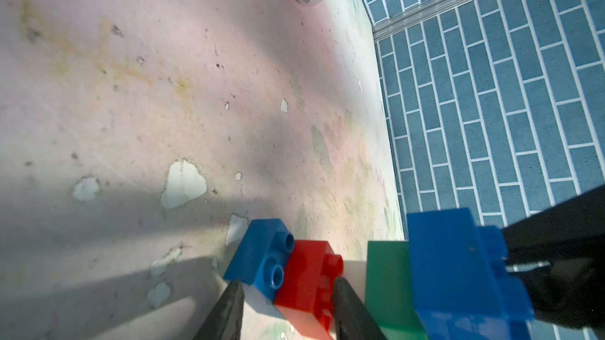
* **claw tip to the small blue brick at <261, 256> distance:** 15 millimeters
